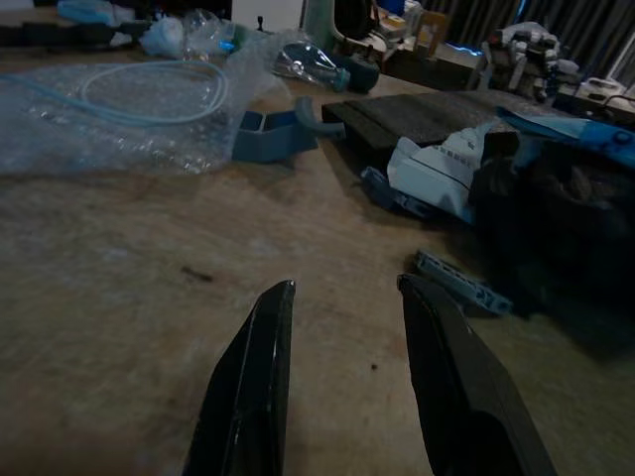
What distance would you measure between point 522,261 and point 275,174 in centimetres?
17.8

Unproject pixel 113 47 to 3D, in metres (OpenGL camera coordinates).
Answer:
(-0.248, 0.223, -0.481)

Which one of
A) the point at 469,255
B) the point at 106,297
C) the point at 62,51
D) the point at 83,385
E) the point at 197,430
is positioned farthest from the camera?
the point at 62,51

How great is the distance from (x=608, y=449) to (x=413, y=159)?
20.2cm

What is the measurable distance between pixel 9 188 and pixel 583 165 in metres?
0.341

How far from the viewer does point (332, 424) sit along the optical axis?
0.147 m

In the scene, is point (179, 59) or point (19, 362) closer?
point (19, 362)

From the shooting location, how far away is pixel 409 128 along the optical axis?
0.361 m

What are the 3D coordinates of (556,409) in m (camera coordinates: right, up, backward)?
(0.104, -0.078, -0.174)

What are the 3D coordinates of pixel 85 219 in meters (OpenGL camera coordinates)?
(-0.128, 0.007, -0.218)

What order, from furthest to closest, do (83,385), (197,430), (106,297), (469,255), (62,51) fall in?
(62,51) > (469,255) > (106,297) > (83,385) > (197,430)

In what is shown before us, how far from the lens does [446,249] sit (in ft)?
0.848

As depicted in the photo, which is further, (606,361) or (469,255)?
(469,255)

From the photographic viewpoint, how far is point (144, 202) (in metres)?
0.240

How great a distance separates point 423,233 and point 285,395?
207 millimetres

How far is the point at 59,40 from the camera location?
0.427m

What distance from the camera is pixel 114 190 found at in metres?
0.245

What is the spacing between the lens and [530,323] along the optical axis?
214 mm

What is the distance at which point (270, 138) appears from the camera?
1.004 ft

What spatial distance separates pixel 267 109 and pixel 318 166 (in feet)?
0.411

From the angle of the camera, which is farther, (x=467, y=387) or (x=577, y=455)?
(x=577, y=455)

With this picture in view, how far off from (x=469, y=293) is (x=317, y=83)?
399 mm

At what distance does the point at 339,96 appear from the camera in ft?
1.726
